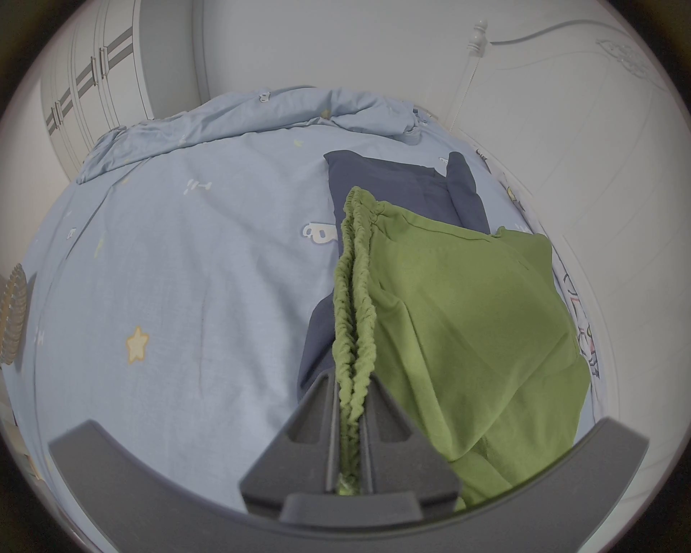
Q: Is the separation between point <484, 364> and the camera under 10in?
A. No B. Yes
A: B
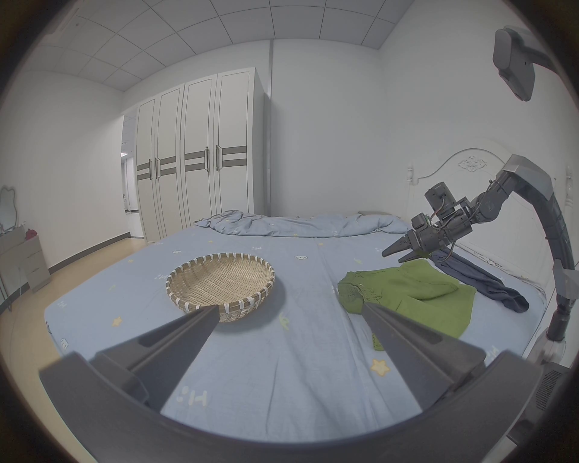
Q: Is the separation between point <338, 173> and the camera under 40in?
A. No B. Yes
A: A
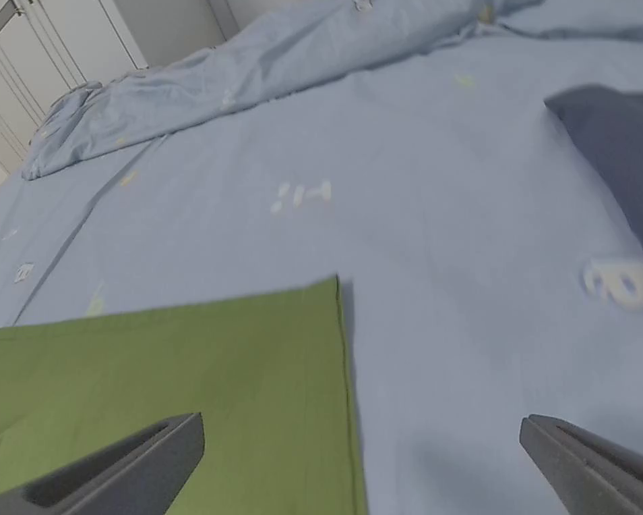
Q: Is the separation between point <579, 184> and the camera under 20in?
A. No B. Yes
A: B
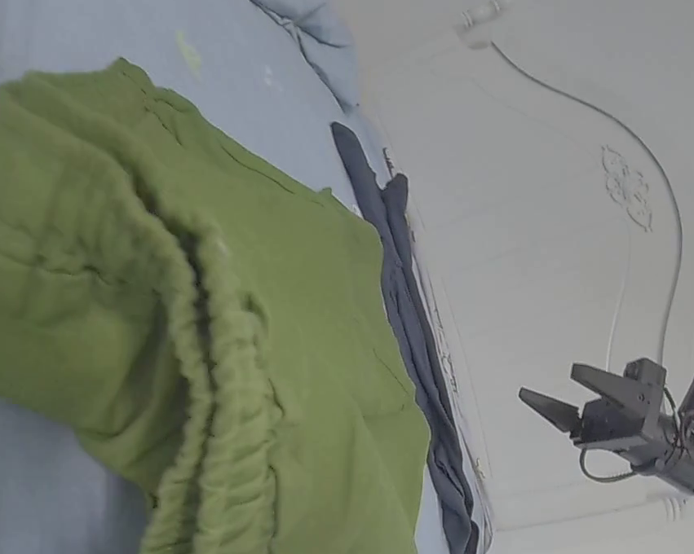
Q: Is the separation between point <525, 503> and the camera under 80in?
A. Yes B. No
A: A
